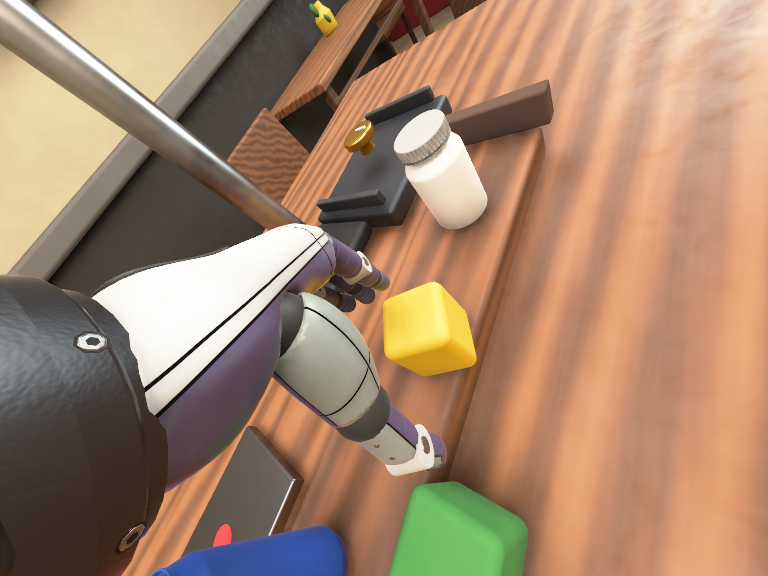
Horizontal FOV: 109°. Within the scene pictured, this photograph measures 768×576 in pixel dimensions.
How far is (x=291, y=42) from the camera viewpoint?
73.52 inches

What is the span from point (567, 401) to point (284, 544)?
0.764ft

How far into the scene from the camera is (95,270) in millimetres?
1313

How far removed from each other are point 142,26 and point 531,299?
10.667ft

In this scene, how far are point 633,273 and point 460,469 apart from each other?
0.730 ft

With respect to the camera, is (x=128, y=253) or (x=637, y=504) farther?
(x=128, y=253)

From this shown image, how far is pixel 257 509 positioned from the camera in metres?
0.321

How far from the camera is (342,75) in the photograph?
7.180 ft

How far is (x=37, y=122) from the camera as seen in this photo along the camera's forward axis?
5.658ft

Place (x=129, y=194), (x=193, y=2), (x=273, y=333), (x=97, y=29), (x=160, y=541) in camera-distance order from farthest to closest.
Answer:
(x=193, y=2), (x=97, y=29), (x=129, y=194), (x=160, y=541), (x=273, y=333)

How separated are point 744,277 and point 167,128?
523 millimetres

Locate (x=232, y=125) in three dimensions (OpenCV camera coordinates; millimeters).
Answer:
(-925, -992, 1665)

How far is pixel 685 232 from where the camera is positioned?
222 mm

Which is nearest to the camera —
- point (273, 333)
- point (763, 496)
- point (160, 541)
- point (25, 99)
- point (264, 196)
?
point (273, 333)

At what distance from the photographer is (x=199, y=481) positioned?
436mm

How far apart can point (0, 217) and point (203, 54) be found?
161.1 centimetres

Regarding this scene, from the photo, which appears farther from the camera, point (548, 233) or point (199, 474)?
point (199, 474)

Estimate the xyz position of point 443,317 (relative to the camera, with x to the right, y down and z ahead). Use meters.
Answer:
(0.042, 0.021, 0.194)

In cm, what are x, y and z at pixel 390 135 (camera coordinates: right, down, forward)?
(1.2, -29.0, 51.9)

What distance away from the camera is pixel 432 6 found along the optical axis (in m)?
2.982

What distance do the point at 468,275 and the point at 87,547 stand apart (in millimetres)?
274

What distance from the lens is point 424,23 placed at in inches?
76.60
